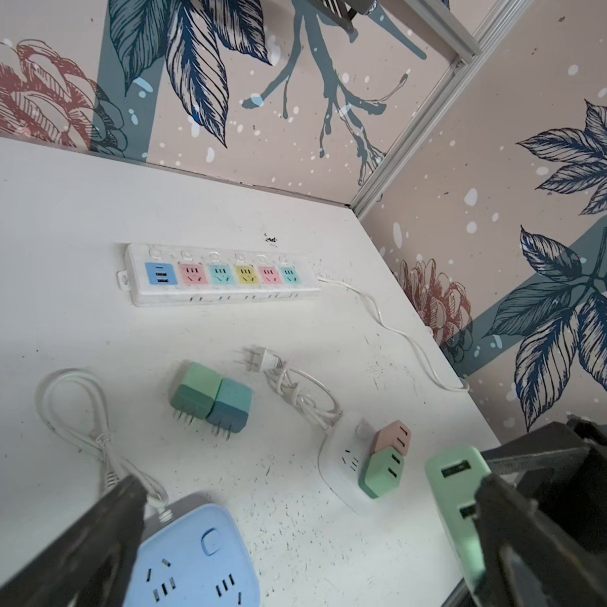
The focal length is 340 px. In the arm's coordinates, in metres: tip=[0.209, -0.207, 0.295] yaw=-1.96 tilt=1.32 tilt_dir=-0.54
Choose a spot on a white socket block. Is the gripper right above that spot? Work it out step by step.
White socket block: at (342, 460)
Where the gripper would land: below the image
Gap right in the image ≈ 0.207 m
Gap up in the image ≈ 0.140 m
Image right, in the arm's axes = (cos(yaw), sin(yaw)) = (cos(-1.96), sin(-1.96)) = (-0.379, -0.925)
Image up, in the arm's axes = (-sin(yaw), cos(yaw)) = (0.925, -0.379)
Move = gap right · image right + gap up · image up = 0.207 · (-0.379, -0.925) + 0.140 · (0.925, -0.379) = (0.051, -0.245) m
Goal = tip + move = (0.209, -0.207) + (0.051, -0.245) = (0.260, -0.452) m
Distance to move = √(0.051² + (-0.245)²) = 0.250 m
Lined up (within 0.02 m)? 0.250 ≥ 0.02, so no
